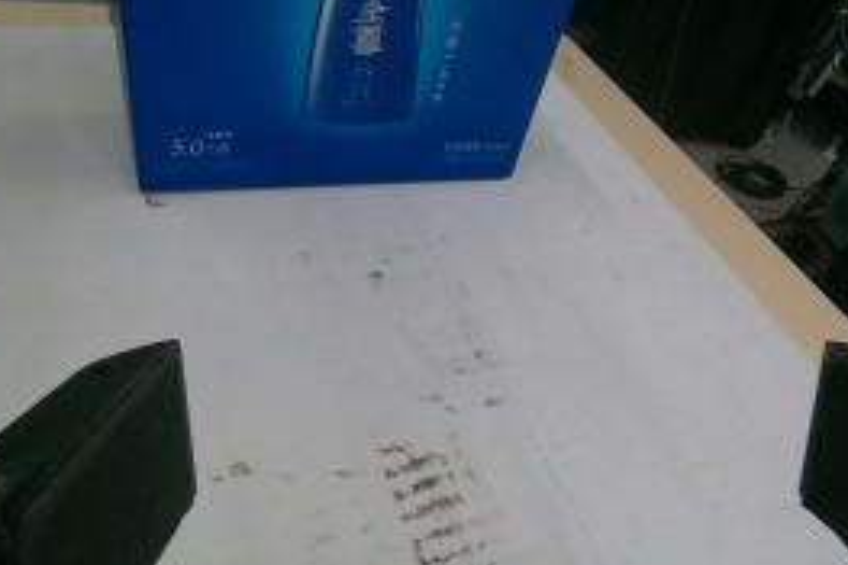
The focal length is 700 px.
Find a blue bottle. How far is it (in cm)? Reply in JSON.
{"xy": [362, 62], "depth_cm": 39.0}
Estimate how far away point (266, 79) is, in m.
0.379
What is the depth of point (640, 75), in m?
1.830
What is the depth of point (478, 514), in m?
0.305
